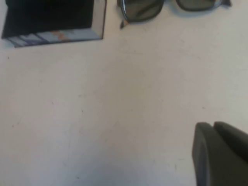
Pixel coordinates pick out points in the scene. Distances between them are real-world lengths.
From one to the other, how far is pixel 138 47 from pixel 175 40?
54mm

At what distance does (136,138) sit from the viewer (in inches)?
12.63

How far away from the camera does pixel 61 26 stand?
14.16 inches

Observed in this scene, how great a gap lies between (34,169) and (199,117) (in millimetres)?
258

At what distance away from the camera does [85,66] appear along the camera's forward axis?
369 millimetres

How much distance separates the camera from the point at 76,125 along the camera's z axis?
0.353 meters

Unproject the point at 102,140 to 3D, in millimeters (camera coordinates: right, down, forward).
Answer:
(-29, 61, 336)

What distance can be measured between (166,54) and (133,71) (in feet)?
0.171

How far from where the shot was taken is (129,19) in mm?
366

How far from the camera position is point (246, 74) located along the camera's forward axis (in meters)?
0.298

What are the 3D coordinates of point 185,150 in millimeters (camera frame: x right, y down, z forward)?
(79, 67, 299)

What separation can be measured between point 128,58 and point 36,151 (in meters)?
0.204

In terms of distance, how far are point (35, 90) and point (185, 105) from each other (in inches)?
9.59

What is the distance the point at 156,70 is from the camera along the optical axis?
0.337m

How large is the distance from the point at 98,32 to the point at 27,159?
0.748 feet

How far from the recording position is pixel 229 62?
1.009 feet

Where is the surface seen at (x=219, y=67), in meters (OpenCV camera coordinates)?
(0.127, -0.040, 0.311)

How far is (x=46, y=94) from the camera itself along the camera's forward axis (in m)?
0.384
